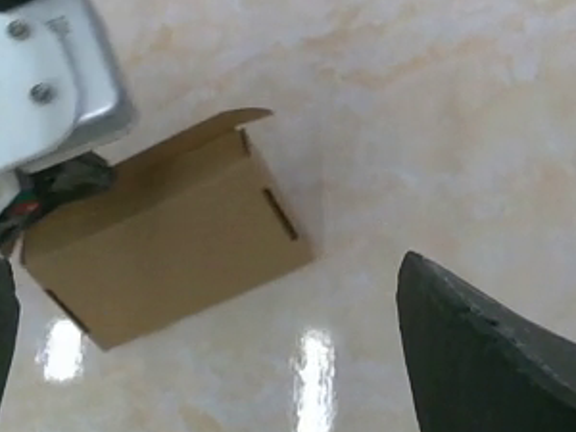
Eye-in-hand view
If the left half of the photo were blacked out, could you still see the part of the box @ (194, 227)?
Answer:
no
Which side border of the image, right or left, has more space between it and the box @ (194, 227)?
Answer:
right
